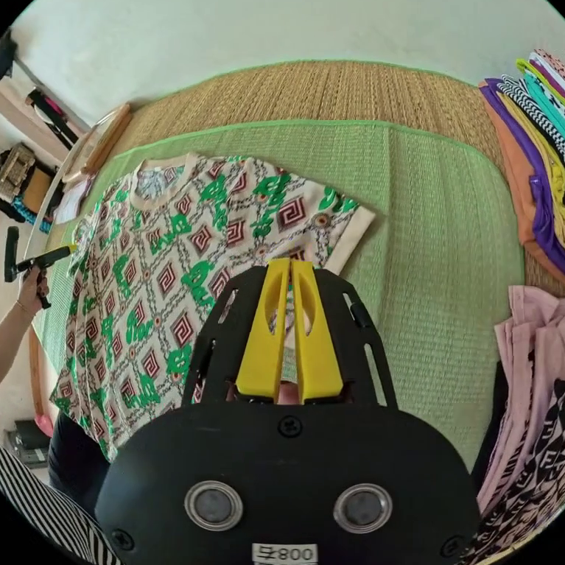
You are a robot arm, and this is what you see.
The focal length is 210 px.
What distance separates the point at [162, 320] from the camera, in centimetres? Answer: 29.2 cm
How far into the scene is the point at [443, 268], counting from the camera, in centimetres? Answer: 20.3 cm
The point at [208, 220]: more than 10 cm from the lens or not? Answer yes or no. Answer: yes
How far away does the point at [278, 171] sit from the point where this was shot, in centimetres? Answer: 28.0 cm
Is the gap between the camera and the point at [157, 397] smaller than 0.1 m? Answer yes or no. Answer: no
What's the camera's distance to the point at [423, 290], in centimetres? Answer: 20.8 cm
